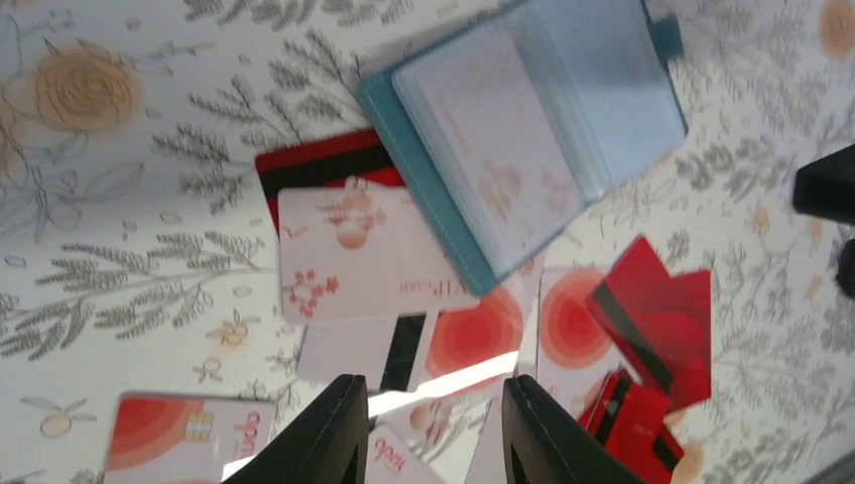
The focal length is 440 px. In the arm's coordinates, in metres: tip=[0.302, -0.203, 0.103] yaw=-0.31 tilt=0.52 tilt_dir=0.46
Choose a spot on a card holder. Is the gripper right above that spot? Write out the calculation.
Card holder: pixel (565, 110)
Spot straight below the gripper: (351, 308)
Offset right in the image ~ 0.099 m
Offset up in the image ~ 0.085 m
Image right, in the arm's axes = (cos(yaw), sin(yaw)) = (cos(-0.31), sin(-0.31)) = (0.952, -0.305)
Image up, in the arm's axes = (-sin(yaw), cos(yaw)) = (0.305, 0.952)
Move = offset right * image right + offset up * image up = 0.099 * (0.952, -0.305) + 0.085 * (0.305, 0.952) = (0.120, 0.051) m
New position = tip + move = (0.302, -0.203) + (0.120, 0.051) = (0.422, -0.152) m
Distance to move = sqrt(0.120**2 + 0.051**2) = 0.130 m
Lined up (within 0.02 m)? 0.130 >= 0.02, so no
